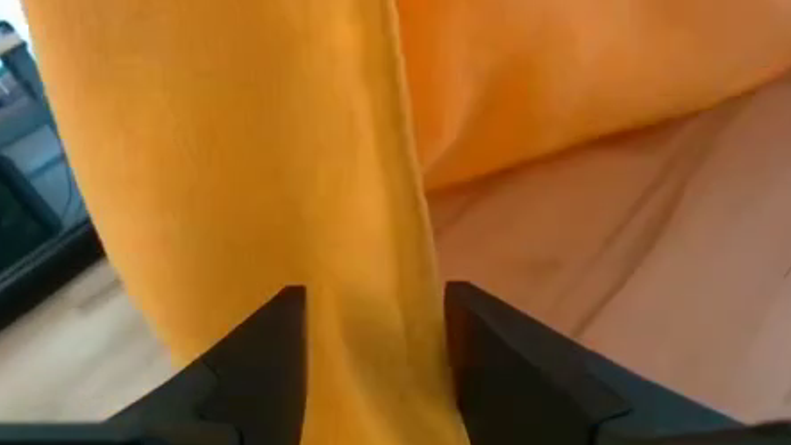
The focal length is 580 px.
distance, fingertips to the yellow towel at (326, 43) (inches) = 1.9
